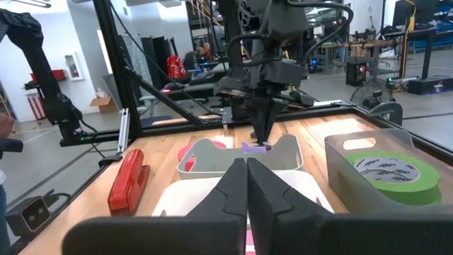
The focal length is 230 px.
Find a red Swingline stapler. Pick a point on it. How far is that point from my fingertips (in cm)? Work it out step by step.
Where the fingertips would meet: pixel (247, 168), depth ≈ 10.9 cm
Red Swingline stapler: pixel (128, 187), depth ≈ 40.3 cm
Ahead = object depth - fingertip depth = 40.3 - 10.9 = 29.4 cm
Right of the fingertips ≈ -18.1 cm
Down from the fingertips ≈ 8.4 cm
Total distance = sqrt(ahead^2 + right^2 + down^2) = sqrt(29.4^2 + (-18.1)^2 + 8.4^2) = 35.5 cm
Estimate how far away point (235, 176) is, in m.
0.083
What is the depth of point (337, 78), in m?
5.084
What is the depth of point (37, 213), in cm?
38.1
